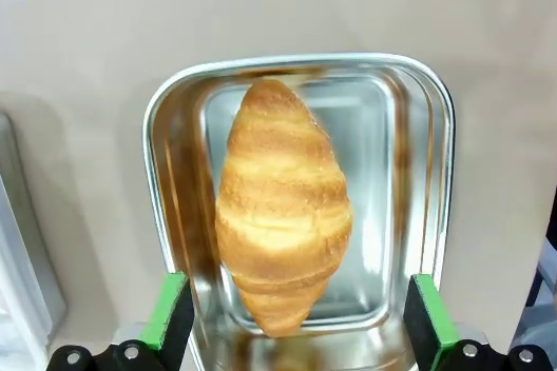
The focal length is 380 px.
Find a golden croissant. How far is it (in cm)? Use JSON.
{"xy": [282, 216], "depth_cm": 16.5}
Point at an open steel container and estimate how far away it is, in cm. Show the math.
Location: (426, 105)
Edge pixels: (159, 236), (449, 219)
Size in the image = √((449 − 159)² + (236 − 219)²) = 290 px
Actual size ≈ 13.1 cm
Depth = focal length × actual size / size in the image = 380 × 13.1 / 290 = 17.2 cm
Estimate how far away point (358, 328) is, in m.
0.234
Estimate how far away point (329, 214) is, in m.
0.172
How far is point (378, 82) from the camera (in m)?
0.189
